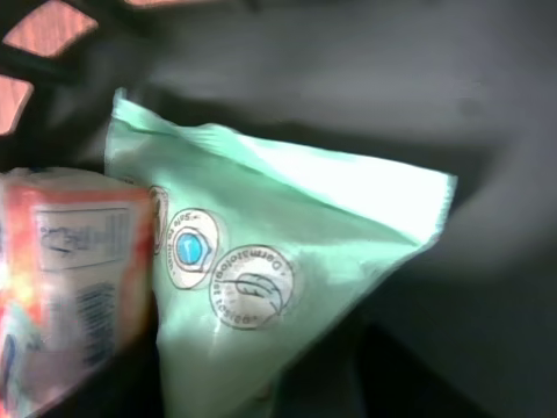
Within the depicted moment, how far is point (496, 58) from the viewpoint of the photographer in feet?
0.279

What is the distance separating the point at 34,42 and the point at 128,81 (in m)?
0.023

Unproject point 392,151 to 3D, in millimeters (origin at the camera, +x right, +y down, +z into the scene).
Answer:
(28, -14, 94)

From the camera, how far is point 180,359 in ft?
0.240

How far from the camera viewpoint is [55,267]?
0.225 feet

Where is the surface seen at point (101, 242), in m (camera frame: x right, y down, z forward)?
(-0.034, 0.006, 0.071)

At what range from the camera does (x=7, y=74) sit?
0.276 feet

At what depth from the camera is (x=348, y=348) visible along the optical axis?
10.5 centimetres

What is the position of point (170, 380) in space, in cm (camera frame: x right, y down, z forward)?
(-2.2, 3.5, 7.5)

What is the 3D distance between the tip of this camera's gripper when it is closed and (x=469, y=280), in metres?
0.054

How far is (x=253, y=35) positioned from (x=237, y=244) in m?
0.052

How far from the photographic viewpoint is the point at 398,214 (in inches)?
3.02

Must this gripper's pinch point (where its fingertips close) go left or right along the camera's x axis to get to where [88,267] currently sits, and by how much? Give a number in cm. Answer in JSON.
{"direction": "left", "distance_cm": 3.2}

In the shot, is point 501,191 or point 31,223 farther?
point 501,191

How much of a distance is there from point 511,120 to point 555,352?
2.25 inches

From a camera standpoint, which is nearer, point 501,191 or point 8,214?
point 8,214

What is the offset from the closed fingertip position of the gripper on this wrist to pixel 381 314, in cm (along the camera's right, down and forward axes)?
(3.1, -0.6, 0.6)

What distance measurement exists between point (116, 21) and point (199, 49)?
20mm

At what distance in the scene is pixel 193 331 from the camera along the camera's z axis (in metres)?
0.072

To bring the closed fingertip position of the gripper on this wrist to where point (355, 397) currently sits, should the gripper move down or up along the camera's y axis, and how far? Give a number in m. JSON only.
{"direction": "down", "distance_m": 0.019}

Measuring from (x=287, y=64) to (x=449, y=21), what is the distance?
37 millimetres

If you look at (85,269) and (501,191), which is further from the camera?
(501,191)

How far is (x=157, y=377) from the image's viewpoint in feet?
0.253

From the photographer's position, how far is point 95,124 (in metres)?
0.104
